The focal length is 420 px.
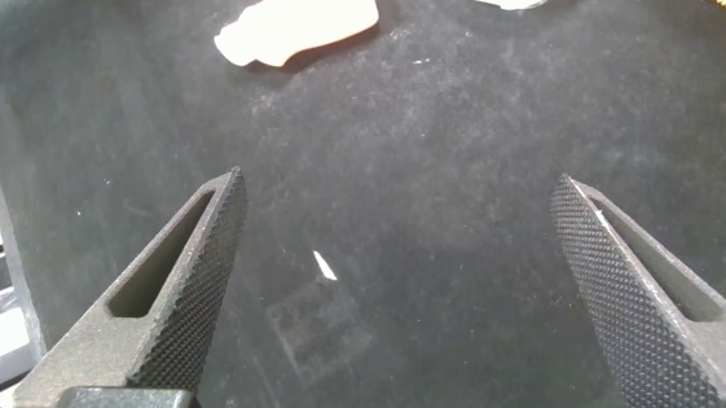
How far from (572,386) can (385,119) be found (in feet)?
0.596

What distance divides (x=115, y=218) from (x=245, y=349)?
0.144 m

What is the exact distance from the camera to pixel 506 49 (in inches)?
10.55

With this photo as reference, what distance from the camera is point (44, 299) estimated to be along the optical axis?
29.7 cm

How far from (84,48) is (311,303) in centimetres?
31.8

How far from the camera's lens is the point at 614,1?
0.853 feet

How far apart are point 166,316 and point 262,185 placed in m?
0.200

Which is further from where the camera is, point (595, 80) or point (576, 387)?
point (595, 80)

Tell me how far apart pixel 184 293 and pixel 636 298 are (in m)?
0.095

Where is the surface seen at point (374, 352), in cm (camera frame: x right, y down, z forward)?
(0.6, 8.0, 22.6)

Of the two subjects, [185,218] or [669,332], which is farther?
[185,218]

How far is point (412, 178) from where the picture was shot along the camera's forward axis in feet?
0.832

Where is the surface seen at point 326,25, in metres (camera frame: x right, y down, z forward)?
(-0.026, -0.127, 0.299)

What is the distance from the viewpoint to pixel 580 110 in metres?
0.241

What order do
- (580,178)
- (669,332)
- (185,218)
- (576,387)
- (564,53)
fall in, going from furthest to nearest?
(564,53) → (580,178) → (576,387) → (185,218) → (669,332)

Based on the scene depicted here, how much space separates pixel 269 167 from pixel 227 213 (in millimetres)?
166

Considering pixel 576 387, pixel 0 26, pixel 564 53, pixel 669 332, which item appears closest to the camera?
pixel 669 332

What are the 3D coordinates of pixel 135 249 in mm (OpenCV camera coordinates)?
(-157, 31, 289)

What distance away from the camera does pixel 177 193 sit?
0.295m

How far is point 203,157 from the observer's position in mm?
299

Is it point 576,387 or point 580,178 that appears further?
point 580,178

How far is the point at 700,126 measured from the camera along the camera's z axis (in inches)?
8.67

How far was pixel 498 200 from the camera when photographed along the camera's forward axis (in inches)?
9.27
